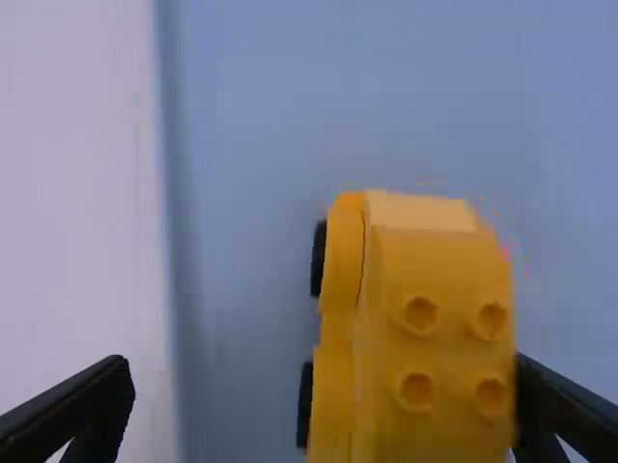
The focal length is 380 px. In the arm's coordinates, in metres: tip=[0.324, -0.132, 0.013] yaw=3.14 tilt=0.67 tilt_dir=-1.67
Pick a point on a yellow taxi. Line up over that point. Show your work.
Yellow taxi: pixel (425, 367)
Going straight down, the gripper lands at: (303, 354)
Gap right in the picture ≈ 0.022 m
Gap up in the picture ≈ 0.004 m
Picture right, in the arm's axes = (cos(yaw), sin(yaw)) = (cos(3.14), sin(3.14)) = (-1.000, 0.002)
Picture up, in the arm's axes = (-sin(yaw), cos(yaw)) = (-0.002, -1.000)
Move = gap right · picture right + gap up · picture up = 0.022 · (-1.000, 0.002) + 0.004 · (-0.002, -1.000) = (-0.022, -0.004) m
Goal = tip + move = (0.324, -0.132) + (-0.022, -0.004) = (0.302, -0.136) m
Length of the move = √((-0.022)² + (-0.004)²) = 0.022 m
Lined up before moving (within 0.02 m)? 0.022 ≥ 0.02, so no
